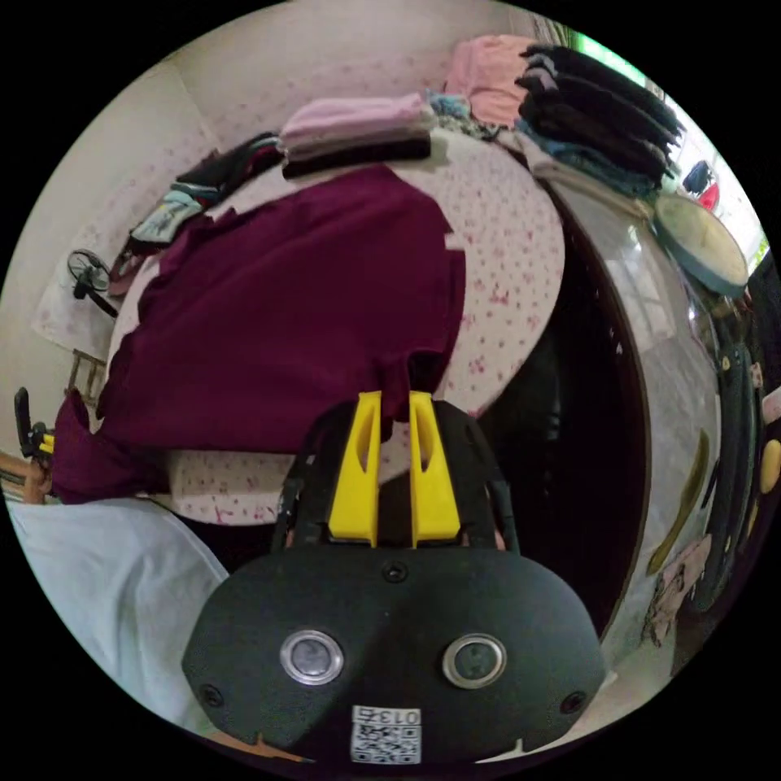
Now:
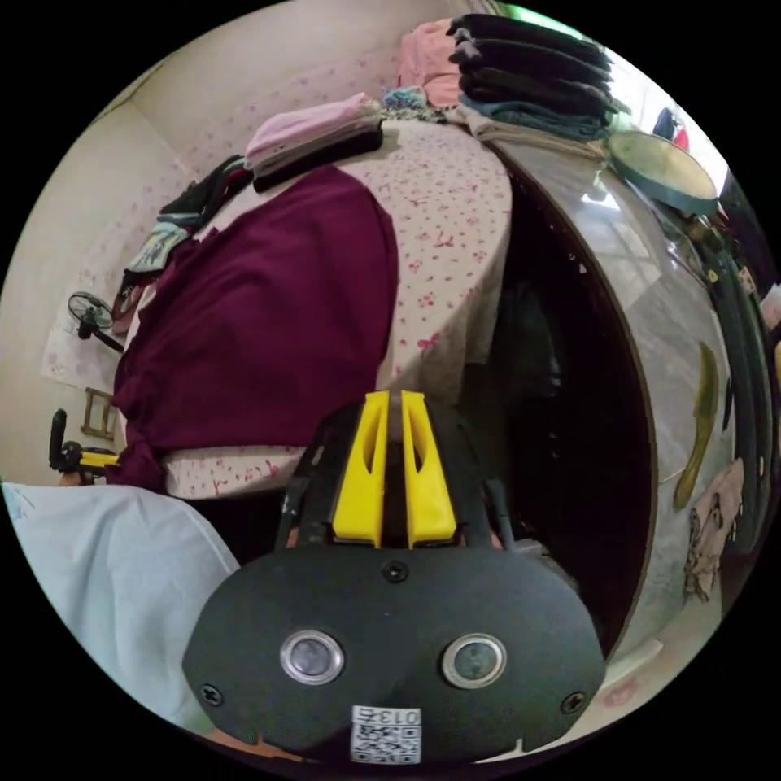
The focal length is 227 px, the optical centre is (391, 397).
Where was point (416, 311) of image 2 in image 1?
[465, 375]
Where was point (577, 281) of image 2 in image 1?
[608, 357]
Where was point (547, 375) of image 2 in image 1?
[547, 414]
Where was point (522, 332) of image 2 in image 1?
[529, 368]
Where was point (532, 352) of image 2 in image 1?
[535, 390]
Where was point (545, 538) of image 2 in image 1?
hidden
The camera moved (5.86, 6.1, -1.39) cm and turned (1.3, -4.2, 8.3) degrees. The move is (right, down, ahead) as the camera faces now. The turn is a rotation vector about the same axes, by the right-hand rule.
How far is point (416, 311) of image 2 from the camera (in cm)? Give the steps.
Match in image 1: (465, 375)
Lens distortion: small
With the camera's turn undone = (465, 375) rotated by (-1.3, 4.2, -8.3) degrees = (480, 368)
Disparity in x = 480 - 416 = 64 px
Pixels from centre = 480 - 391 = 89 px
Depth = (focal length * move right - pixels from centre * move ahead) / disparity = (227 * 5.86 - 89 * (-1.39)) / 64 = (1330.22 - (-123.71)) / 64 = 1453.93 / 64 = 22.7 cm
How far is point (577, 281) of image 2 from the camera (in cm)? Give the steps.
Match in image 1: (608, 357)
Lens distortion: too large to triangulate
Depth ~ 22.3 cm
